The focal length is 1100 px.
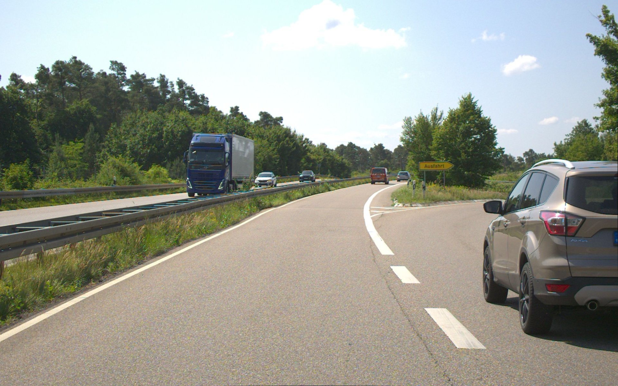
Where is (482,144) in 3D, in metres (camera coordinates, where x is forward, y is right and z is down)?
(72.74, 11.62, -2.92)

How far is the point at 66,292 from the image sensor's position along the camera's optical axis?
13661 mm

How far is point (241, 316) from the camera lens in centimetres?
1191

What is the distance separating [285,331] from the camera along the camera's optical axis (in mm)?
10803

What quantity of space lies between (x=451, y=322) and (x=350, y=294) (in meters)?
2.94

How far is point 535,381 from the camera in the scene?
27.3 feet

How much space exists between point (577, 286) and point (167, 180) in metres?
68.6

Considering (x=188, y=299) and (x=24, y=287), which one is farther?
(x=188, y=299)

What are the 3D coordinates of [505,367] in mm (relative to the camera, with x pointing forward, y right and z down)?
(8938, 1610, 1435)

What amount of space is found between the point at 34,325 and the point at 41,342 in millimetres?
1146

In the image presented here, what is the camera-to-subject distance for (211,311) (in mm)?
12347

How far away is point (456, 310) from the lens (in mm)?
12602

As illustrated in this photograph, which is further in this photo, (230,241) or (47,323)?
(230,241)

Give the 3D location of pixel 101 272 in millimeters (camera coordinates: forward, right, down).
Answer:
(15913, -2965, 1194)

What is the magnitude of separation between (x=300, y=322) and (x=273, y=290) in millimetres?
3195

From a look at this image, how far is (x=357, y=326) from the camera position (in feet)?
36.7

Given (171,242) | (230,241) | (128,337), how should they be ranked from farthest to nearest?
(230,241)
(171,242)
(128,337)

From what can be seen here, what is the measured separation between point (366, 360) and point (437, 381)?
111 centimetres

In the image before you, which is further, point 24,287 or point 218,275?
point 218,275

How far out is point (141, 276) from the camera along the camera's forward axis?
1661 centimetres

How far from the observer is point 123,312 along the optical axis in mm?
12219

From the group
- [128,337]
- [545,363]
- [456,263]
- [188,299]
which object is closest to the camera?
[545,363]

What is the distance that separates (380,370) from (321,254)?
12164 mm
